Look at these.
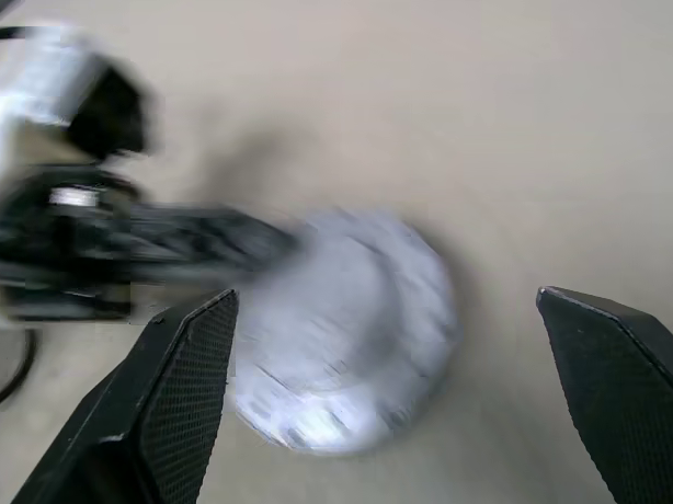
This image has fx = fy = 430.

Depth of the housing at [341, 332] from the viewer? Roughly 0.151 m
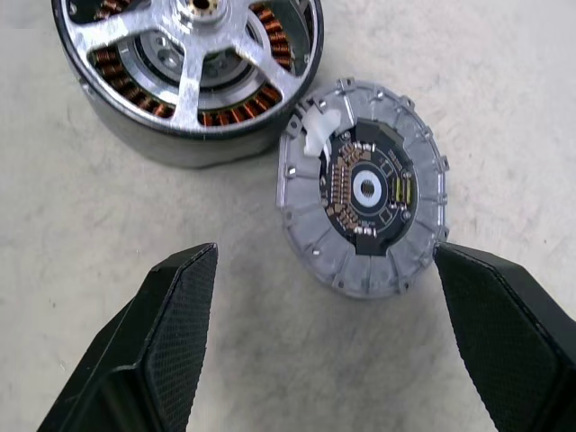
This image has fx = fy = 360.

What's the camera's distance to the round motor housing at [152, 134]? Roughly 0.114 m
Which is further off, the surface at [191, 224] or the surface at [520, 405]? The surface at [191, 224]
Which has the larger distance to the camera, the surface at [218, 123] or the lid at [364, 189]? The lid at [364, 189]
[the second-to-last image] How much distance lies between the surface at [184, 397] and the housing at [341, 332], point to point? Roughly 0.087 m
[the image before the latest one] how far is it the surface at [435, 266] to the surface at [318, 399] Roughly 0.065 m
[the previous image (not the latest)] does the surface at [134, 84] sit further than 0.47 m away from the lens No
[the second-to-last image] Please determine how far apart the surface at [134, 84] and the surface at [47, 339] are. Roughly 0.153 m
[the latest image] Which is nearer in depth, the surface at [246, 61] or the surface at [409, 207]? The surface at [246, 61]
